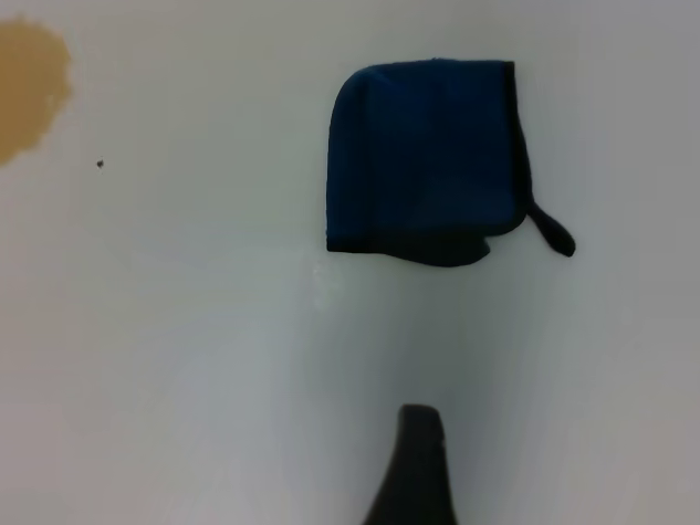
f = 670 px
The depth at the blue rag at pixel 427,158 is 42 cm.
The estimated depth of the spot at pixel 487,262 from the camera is 43 cm.
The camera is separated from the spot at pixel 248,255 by 42 cm.
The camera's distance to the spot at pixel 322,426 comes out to 41 cm.
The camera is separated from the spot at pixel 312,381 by 41 cm.
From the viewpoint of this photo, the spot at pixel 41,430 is 39 cm away.
